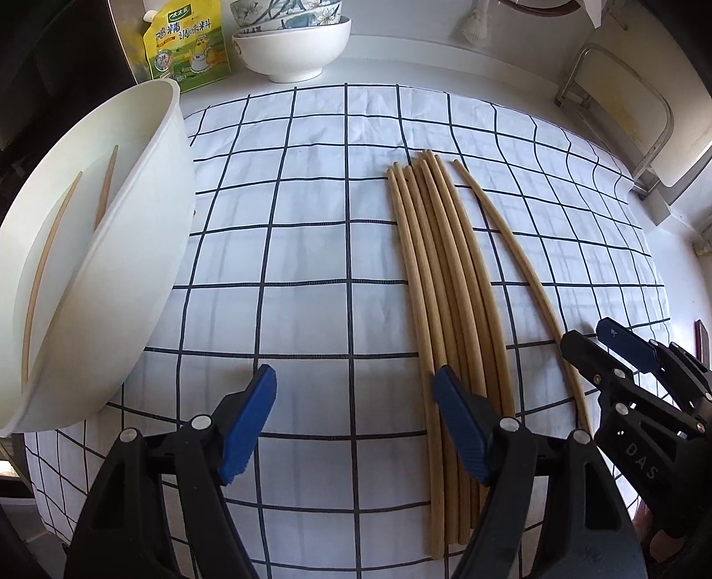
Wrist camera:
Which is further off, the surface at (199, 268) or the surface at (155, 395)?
surface at (199, 268)
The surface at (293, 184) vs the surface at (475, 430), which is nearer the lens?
surface at (475, 430)
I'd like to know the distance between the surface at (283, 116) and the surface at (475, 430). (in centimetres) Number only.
25.3
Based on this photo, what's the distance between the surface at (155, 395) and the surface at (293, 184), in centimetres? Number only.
15.8
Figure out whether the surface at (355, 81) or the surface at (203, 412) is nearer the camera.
surface at (203, 412)
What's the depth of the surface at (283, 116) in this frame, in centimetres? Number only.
19.1
